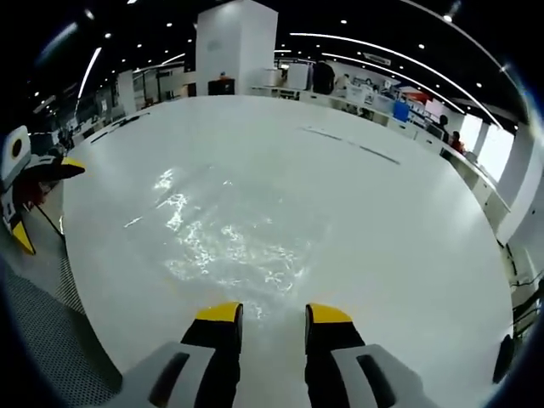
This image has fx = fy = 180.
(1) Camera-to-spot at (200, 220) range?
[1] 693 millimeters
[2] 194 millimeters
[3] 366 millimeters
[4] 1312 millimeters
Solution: [2]
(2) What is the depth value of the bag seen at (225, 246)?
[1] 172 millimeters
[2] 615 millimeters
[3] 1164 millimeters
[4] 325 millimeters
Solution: [1]
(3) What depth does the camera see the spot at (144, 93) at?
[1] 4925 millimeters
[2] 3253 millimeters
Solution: [2]
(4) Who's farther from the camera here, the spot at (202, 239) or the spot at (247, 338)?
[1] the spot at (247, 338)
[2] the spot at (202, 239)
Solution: [2]
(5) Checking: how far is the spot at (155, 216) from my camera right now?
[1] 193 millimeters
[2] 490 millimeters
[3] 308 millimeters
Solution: [1]
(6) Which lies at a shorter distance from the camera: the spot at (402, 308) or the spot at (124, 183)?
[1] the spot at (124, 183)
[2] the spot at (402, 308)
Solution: [2]
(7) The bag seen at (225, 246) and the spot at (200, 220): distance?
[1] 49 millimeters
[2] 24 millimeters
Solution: [1]
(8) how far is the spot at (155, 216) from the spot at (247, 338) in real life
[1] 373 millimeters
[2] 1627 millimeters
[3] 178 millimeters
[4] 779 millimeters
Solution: [3]
